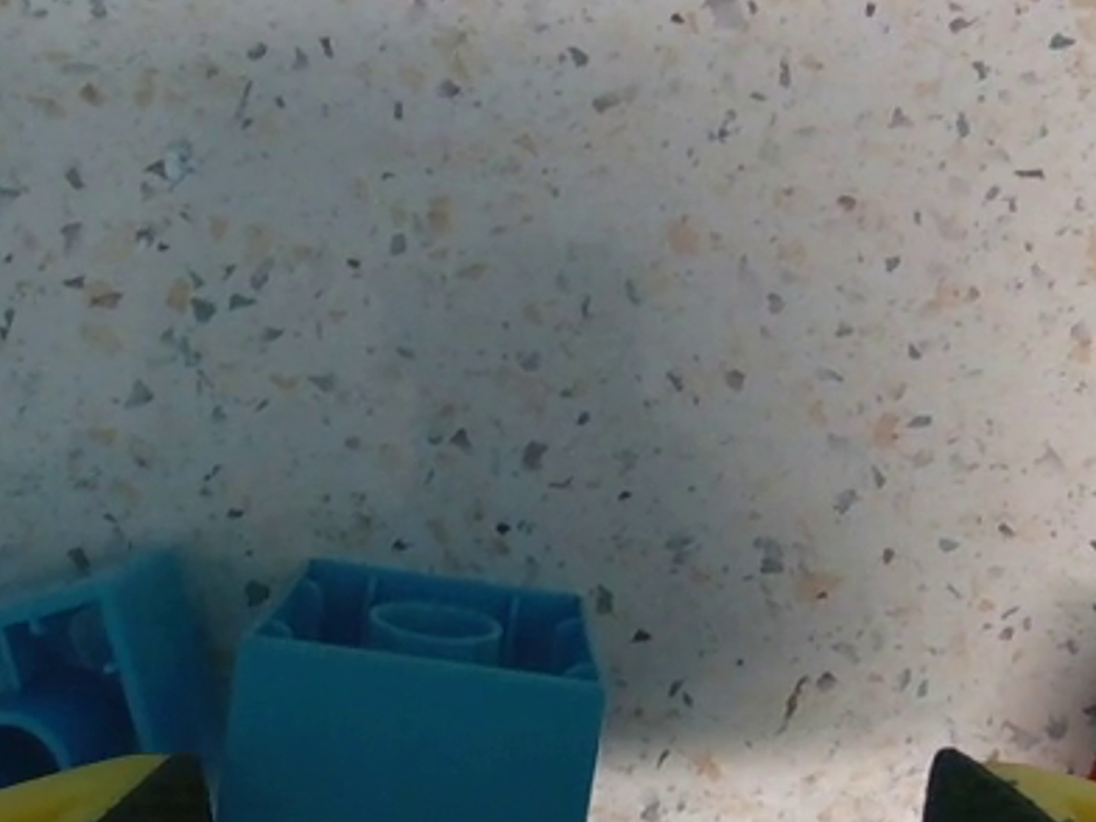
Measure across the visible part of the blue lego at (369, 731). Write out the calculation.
True size ≈ 3.0 cm
Endpoints: (231, 712), (594, 763)
Size in the image = √((594 - 231)² + (763 - 712)²) = 367 px
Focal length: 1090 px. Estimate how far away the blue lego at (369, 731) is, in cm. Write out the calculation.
Depth = focal length · true size / size in the image = 1090 · 3.0 / 367 = 8.9 cm
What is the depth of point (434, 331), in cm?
12.2
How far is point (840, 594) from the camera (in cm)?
12.5
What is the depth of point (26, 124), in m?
0.118
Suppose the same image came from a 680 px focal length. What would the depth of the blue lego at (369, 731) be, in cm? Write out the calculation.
Depth = focal length · true size / size in the image = 680 · 3.0 / 367 = 5.6 cm
